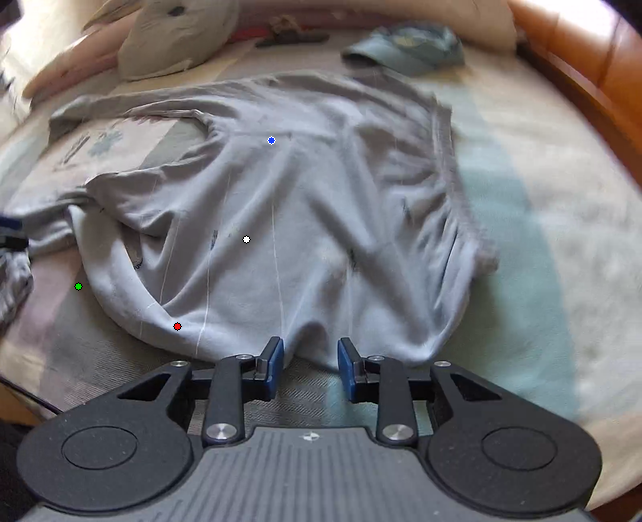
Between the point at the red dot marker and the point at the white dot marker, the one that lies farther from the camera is the point at the white dot marker.
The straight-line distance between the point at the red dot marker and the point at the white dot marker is 8.1 centimeters.
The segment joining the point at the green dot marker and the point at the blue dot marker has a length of 23.1 centimeters.
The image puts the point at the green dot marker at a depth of 20.9 centimeters.
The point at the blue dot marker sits 27.0 centimeters from the camera.
